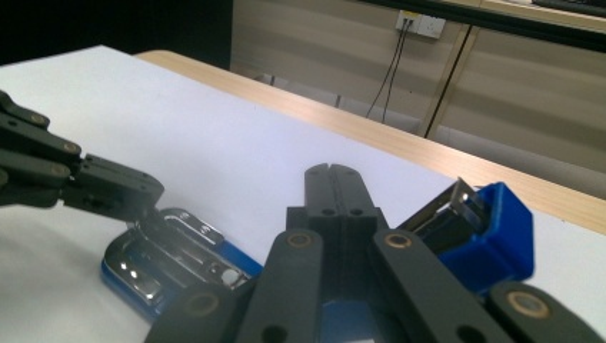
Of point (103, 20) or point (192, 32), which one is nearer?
point (103, 20)

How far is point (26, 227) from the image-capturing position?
0.192 metres

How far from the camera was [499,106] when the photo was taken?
123.3 cm

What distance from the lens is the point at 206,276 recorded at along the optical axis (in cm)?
15.0

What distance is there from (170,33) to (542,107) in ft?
4.422

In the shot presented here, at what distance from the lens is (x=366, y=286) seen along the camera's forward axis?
3.06 inches

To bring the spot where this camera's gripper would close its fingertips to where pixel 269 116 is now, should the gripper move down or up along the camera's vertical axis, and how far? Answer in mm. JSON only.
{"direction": "up", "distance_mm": 67}

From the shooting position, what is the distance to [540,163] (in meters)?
1.253

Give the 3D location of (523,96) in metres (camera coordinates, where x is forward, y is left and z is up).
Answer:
(1.180, -0.847, 0.285)

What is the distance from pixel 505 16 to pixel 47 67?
97.8 centimetres

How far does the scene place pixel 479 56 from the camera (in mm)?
1176

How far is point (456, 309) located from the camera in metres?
0.047

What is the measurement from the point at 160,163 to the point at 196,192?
4.8 centimetres

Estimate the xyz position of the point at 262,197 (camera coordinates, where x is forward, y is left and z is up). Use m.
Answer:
(0.239, 0.031, -0.021)

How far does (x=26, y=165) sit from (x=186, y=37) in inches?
40.04

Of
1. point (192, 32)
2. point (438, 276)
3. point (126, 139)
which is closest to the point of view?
point (438, 276)

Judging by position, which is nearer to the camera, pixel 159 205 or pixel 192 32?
pixel 159 205

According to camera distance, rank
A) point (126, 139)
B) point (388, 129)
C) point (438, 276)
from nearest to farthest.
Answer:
point (438, 276), point (126, 139), point (388, 129)

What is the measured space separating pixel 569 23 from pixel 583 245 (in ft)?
3.358

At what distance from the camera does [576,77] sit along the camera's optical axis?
1.089 metres

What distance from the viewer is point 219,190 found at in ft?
0.786

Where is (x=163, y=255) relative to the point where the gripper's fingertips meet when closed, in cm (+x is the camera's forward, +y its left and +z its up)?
(4.8, 8.1, -3.7)

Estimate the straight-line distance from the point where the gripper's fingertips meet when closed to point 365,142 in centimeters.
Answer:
26.7

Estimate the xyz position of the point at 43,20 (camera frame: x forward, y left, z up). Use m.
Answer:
(0.663, 0.555, 0.323)

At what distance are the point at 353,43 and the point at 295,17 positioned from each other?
28.7cm

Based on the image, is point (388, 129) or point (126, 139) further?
point (388, 129)

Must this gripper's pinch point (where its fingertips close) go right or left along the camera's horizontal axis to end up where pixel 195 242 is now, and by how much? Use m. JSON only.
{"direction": "left", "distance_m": 0.065}
